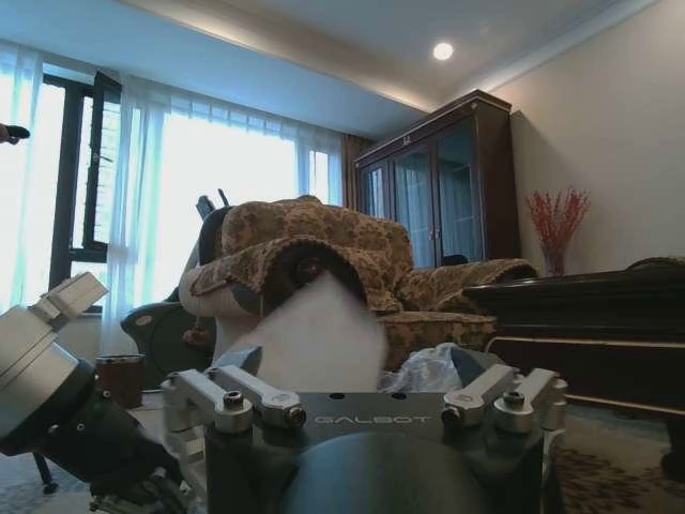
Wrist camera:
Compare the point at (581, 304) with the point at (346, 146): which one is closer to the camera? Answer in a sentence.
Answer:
Of the point at (346, 146) and the point at (581, 304), the one nearer the lens is the point at (581, 304).
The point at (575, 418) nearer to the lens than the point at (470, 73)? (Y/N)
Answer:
Y
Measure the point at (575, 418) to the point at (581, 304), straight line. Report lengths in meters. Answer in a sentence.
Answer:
The 3D distance between the point at (575, 418) and the point at (581, 304) comes to 1.41 metres.
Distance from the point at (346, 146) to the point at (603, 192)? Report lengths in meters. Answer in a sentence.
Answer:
The distance separating the point at (603, 192) and the point at (346, 146) is roughly 2.52 metres.
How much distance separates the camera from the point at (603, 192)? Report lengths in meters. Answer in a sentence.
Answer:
The point at (603, 192) appears at a camera distance of 2.72 metres.
